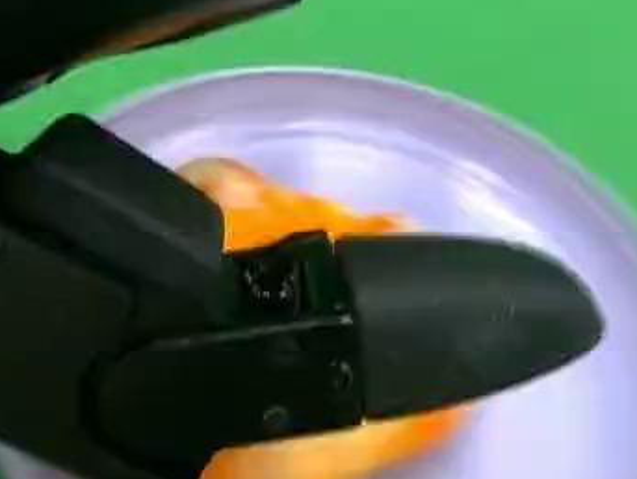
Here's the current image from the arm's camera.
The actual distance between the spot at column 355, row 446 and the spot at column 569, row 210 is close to 13 cm.
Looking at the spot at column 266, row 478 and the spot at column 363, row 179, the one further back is the spot at column 363, row 179.
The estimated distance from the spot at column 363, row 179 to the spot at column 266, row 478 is 13 cm.
